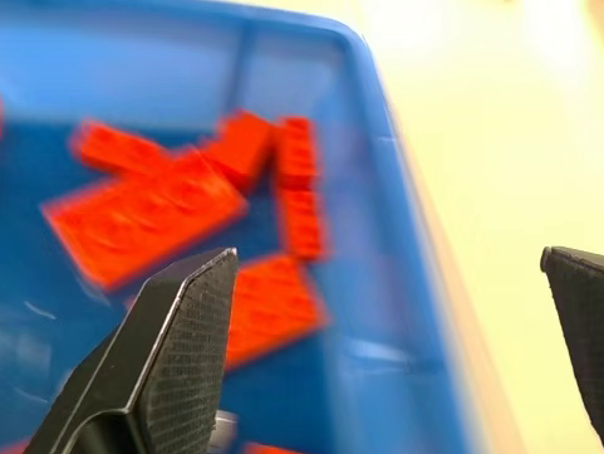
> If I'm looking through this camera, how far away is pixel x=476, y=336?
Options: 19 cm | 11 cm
19 cm
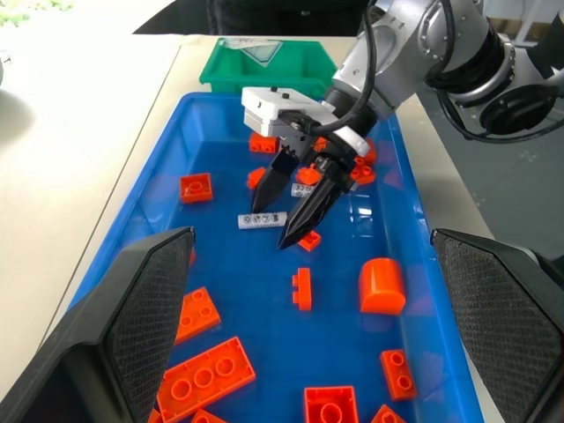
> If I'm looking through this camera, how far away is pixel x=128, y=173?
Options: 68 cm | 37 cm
37 cm
